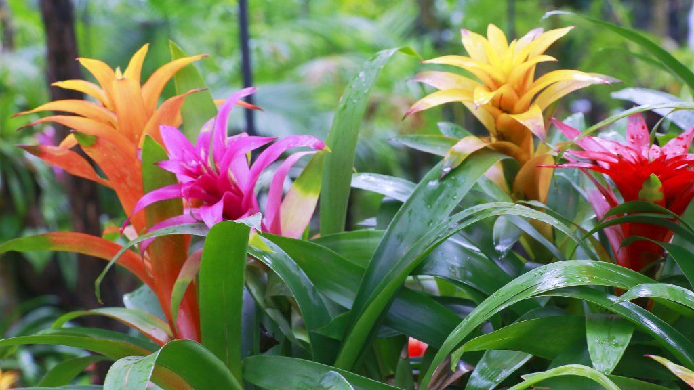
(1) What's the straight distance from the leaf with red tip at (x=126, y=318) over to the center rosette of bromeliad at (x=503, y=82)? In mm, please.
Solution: 344
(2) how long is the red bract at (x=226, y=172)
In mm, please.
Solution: 140
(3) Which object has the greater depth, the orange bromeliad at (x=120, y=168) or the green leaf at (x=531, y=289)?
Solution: orange bromeliad
